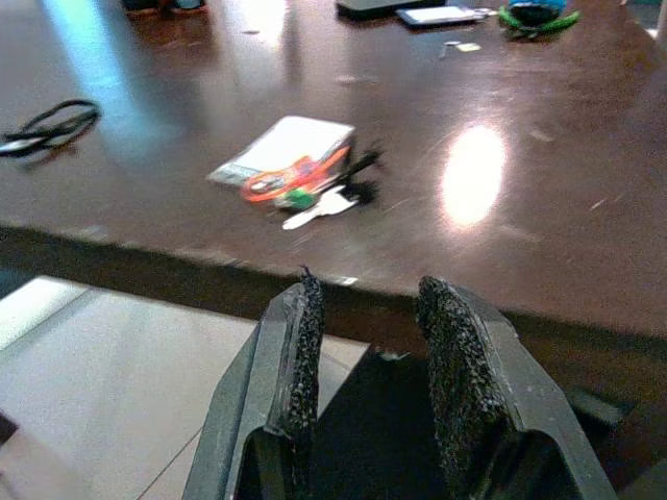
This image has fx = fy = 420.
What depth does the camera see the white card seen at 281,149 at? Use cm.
29.7 cm
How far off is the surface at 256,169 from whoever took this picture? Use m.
0.278 m
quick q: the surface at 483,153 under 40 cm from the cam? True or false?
true
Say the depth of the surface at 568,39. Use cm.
47.9 cm
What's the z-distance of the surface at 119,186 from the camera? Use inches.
10.7 in
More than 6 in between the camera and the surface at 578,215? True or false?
true
